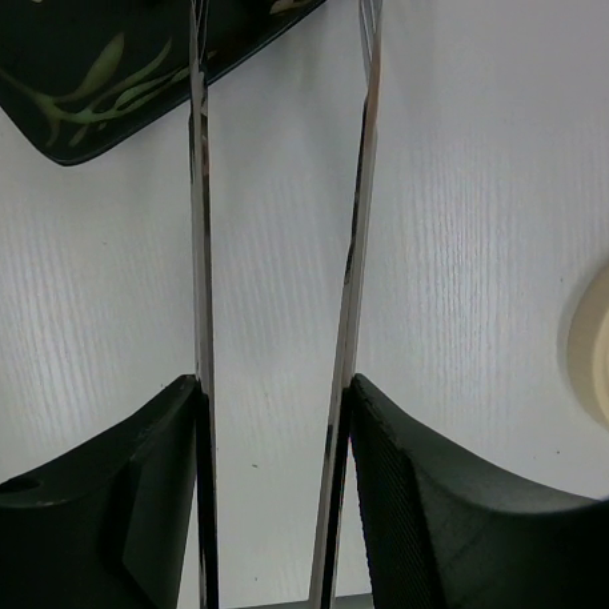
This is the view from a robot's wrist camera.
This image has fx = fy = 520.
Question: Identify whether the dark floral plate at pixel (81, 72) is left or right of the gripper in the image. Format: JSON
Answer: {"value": "left"}

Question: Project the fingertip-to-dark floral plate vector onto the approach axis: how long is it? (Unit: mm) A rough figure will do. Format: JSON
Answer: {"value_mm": 136}

